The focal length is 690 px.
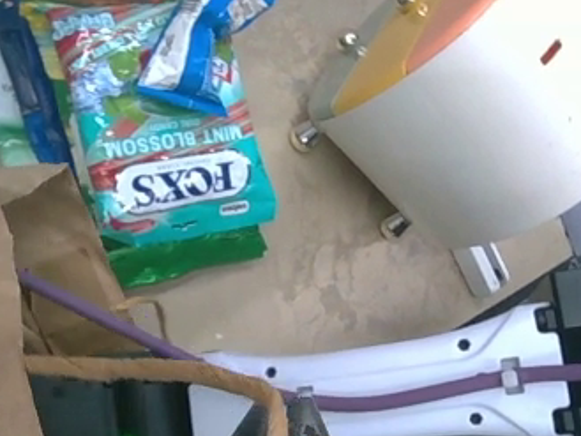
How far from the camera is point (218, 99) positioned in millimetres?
462

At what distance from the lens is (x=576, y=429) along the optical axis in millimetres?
289

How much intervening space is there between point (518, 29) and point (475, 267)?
0.310 meters

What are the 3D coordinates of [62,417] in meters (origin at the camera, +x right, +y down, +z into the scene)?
(-0.085, 0.074, 0.253)

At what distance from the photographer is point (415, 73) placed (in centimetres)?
48.8

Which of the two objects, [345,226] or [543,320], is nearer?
[543,320]

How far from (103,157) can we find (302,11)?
334 millimetres

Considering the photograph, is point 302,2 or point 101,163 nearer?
point 101,163

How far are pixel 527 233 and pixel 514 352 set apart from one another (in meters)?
0.559

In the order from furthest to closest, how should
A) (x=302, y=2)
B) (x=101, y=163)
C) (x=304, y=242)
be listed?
(x=302, y=2) > (x=304, y=242) > (x=101, y=163)

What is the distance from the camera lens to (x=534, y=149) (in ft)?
1.649

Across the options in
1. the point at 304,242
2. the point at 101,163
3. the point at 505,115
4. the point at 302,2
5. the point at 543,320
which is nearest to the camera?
the point at 543,320

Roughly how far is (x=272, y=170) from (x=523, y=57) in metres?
0.237

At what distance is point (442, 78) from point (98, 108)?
0.231 m

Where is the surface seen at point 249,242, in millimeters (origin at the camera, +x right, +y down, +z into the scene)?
(-32, 21, 552)

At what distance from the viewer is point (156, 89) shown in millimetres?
439

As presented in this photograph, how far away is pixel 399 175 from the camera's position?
574mm

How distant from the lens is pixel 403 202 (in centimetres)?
60.6

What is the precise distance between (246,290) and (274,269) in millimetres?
35

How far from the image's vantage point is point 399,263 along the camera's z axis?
26.89 inches

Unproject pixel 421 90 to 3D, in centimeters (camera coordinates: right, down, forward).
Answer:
(9.3, -8.9, 49.5)

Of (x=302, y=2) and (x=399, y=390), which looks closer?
(x=399, y=390)

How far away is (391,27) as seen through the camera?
1.900ft
